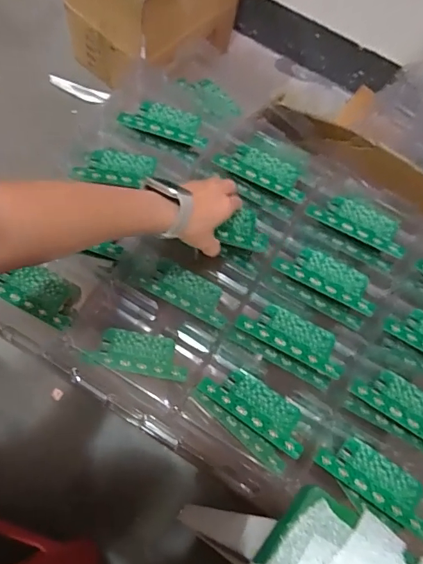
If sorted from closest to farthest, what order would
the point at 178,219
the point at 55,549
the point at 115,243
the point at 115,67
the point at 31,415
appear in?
the point at 178,219, the point at 115,243, the point at 55,549, the point at 31,415, the point at 115,67

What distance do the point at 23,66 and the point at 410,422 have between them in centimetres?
141.2

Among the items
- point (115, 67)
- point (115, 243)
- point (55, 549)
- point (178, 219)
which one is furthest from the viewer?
point (115, 67)

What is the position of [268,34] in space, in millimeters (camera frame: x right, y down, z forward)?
(144, -708, 1528)

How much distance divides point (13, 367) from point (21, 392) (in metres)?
0.06

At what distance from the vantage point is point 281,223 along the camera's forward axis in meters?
0.66

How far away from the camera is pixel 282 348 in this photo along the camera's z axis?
1.873 feet

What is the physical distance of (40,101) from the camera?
1350 mm

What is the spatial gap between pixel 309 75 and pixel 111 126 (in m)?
1.00

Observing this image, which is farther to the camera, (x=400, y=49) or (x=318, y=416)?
(x=400, y=49)

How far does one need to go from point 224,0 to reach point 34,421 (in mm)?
1151

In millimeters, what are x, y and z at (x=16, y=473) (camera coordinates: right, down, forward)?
(-447, 444, 905)

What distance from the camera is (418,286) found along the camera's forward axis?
0.68 meters

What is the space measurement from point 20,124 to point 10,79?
4.70 inches

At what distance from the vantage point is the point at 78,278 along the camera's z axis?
1.934ft

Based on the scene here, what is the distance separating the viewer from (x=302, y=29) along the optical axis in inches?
58.36

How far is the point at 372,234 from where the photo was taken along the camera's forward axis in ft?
2.21

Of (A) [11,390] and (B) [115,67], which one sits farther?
(B) [115,67]

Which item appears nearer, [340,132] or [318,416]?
[318,416]

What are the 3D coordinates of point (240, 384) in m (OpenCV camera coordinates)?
(0.031, 0.130, 0.540)

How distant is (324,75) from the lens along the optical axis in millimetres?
1514

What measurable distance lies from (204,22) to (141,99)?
74.5cm

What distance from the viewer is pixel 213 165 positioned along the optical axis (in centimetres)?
68.5
